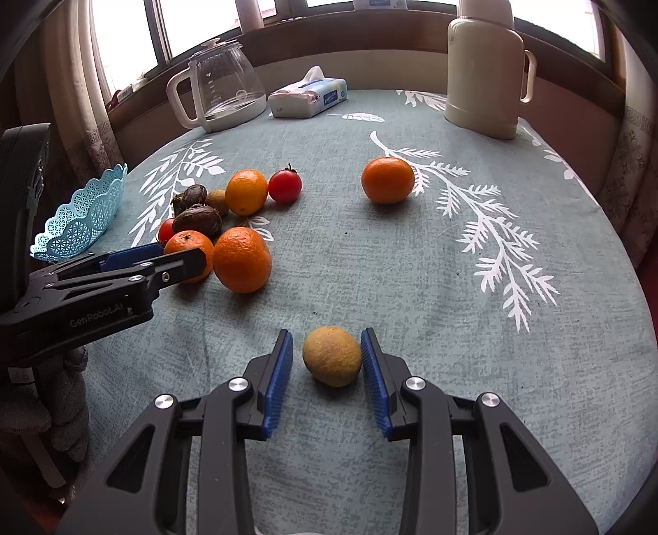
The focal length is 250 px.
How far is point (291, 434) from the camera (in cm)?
9.7
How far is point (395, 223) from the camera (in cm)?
17.8
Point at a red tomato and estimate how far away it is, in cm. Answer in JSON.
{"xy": [284, 186], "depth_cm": 20.4}
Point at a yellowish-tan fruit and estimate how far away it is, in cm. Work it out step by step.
Pixel: (330, 352)
Opposite edges: (313, 330), (351, 381)
Apparent span = √((351 - 313)² + (381 - 330)²) = 64 px
Actual span ≈ 2.8 cm
Depth = focal length × actual span / apparent span = 250 × 2.8 / 64 = 10.9 cm
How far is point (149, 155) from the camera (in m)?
0.783
